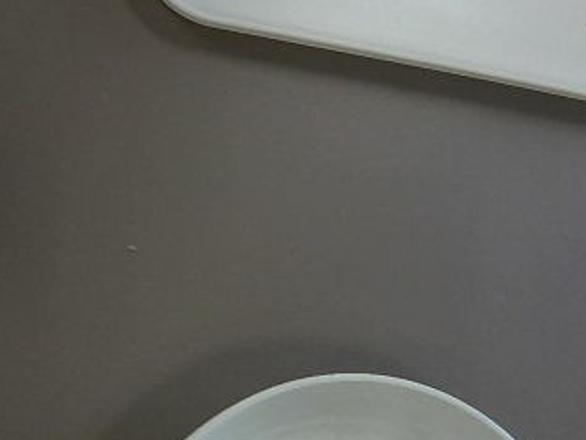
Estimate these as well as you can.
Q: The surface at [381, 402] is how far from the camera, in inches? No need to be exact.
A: approx. 13 inches
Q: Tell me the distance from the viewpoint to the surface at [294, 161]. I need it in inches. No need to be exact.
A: approx. 14 inches
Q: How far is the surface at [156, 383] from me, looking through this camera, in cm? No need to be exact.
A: approx. 33 centimetres
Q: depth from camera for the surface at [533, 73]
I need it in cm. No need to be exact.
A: approx. 40 centimetres
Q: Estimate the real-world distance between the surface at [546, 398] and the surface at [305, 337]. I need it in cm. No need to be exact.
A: approx. 11 centimetres
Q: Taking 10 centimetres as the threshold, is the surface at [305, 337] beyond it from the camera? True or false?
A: true
